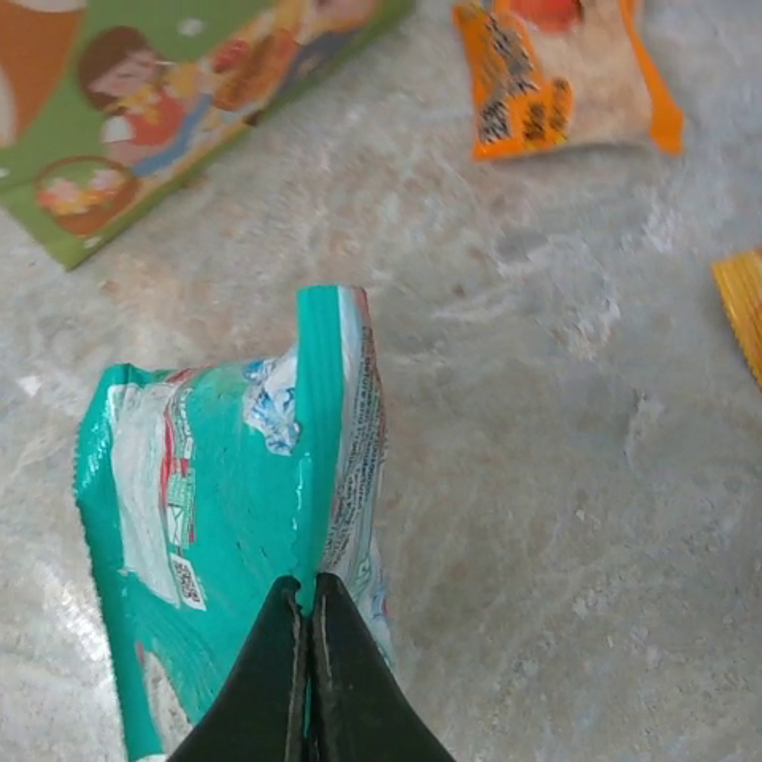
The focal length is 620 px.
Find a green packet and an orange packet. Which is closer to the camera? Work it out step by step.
Green packet: at (210, 524), depth ≈ 12.9 cm
Orange packet: at (559, 72), depth ≈ 23.6 cm
Depths: 12.9 < 23.6
Answer: green packet
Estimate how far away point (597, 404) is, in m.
0.216
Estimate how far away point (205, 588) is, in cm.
13.6
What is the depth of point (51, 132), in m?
0.216
